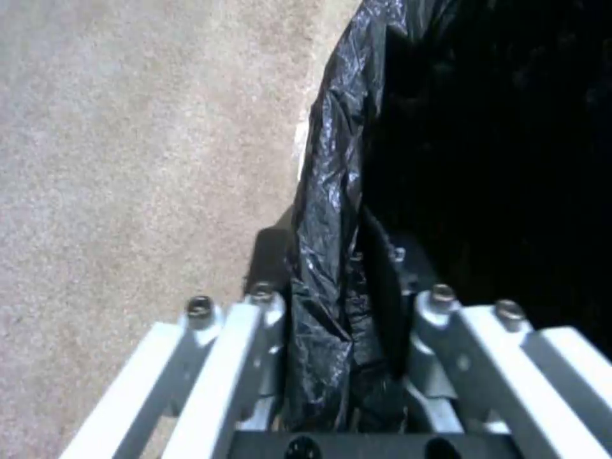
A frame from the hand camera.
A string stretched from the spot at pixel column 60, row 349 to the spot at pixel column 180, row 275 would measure 0.11 m.
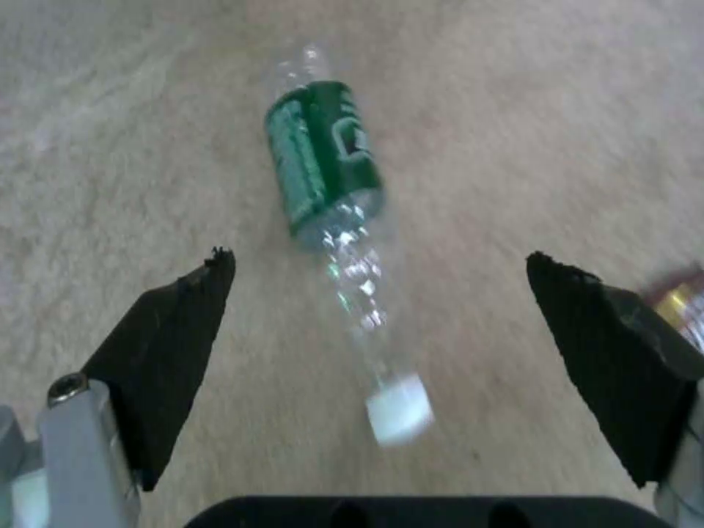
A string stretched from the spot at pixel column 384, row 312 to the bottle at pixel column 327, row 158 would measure 0.08 m.
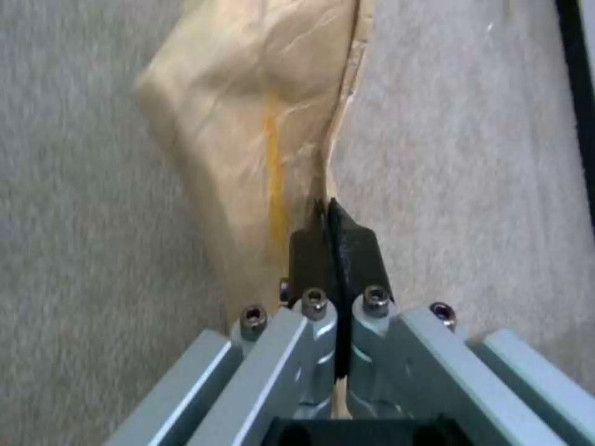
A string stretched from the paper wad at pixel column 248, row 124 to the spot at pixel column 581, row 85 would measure 1.03 m.
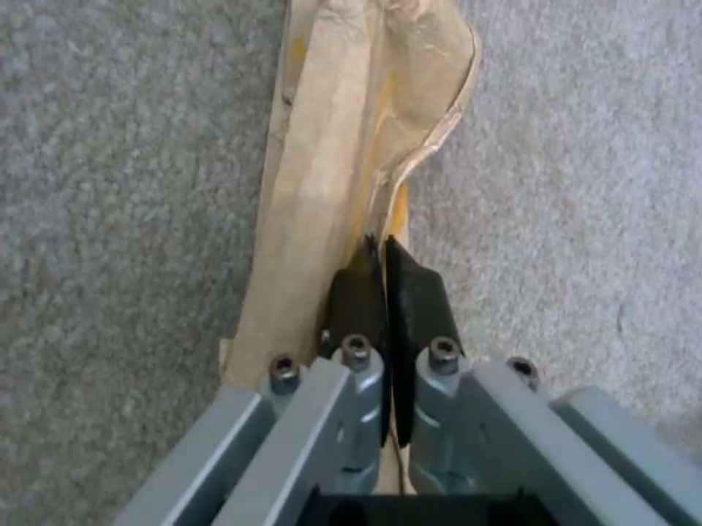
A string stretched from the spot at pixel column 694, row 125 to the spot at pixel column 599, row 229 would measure 0.10 m.
